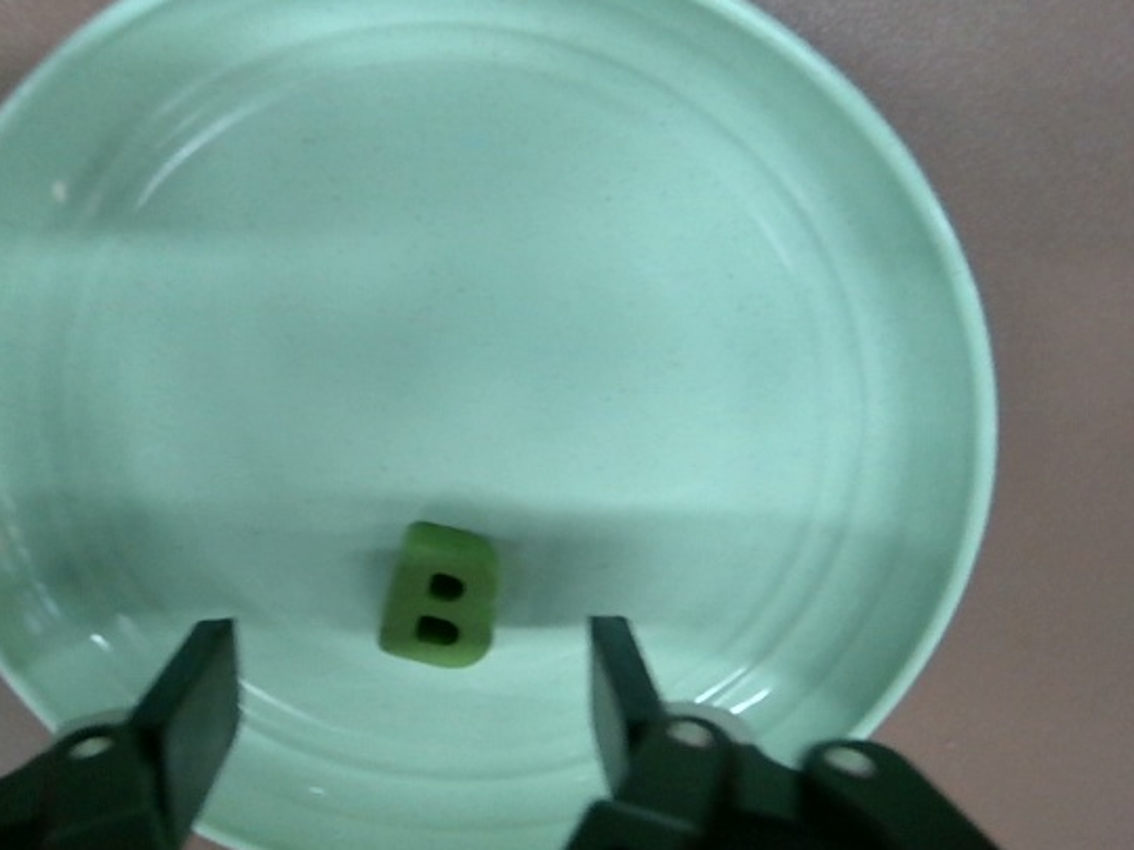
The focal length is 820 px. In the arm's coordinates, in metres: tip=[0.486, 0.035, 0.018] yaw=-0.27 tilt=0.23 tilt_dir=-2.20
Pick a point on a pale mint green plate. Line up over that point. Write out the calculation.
Pale mint green plate: pixel (472, 224)
Going straight down, the gripper lands at: (419, 613)
Gap right in the image ≈ 0.011 m
Gap up in the image ≈ 0.083 m
Image right, in the arm's axes = (cos(yaw), sin(yaw)) = (cos(-0.27), sin(-0.27)) = (0.964, -0.267)
Image up, in the arm's axes = (-sin(yaw), cos(yaw)) = (0.267, 0.964)
Move = gap right × image right + gap up × image up = 0.011 × (0.964, -0.267) + 0.083 × (0.267, 0.964) = (0.033, 0.077) m
New position = tip + move = (0.486, 0.035) + (0.033, 0.077) = (0.519, 0.112) m
Length of the move = √(0.033² + 0.077²) = 0.084 m
Already lined up (within 0.02 m)? 0.084 ≥ 0.02, so no
